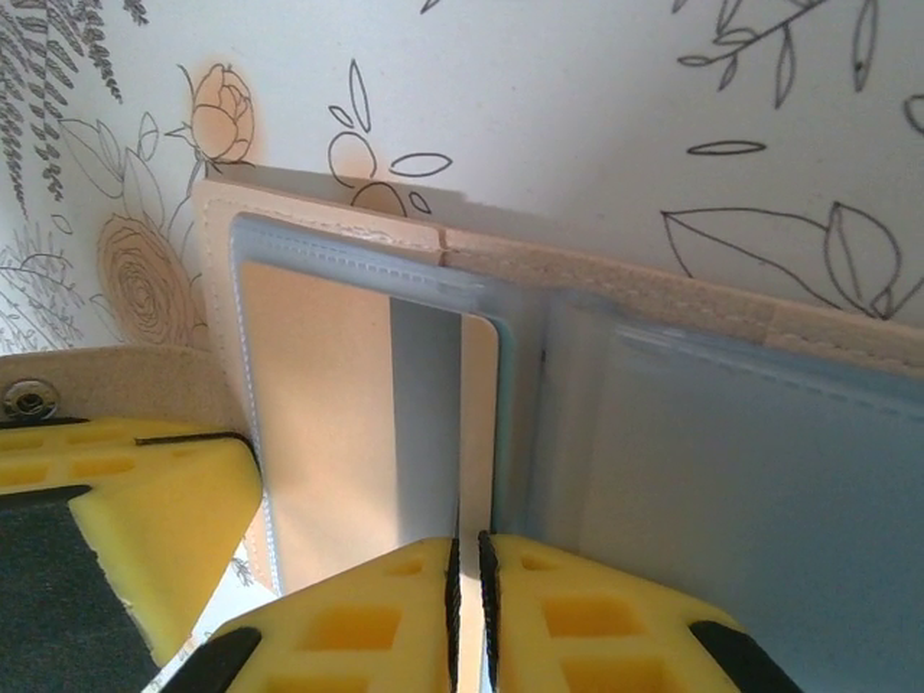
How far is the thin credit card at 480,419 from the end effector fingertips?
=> 0.026 meters.
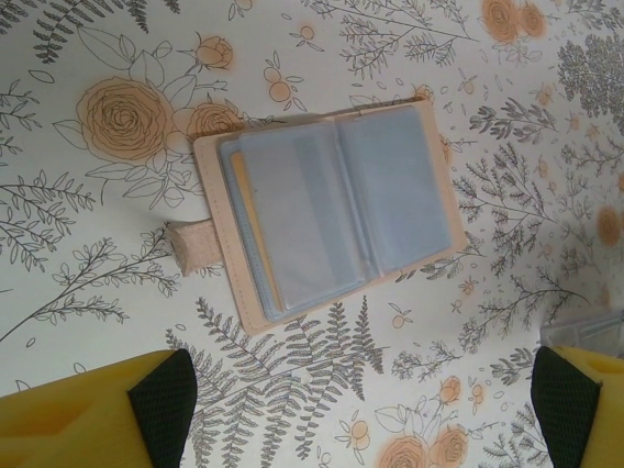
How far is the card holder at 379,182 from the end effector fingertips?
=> 0.174 meters.
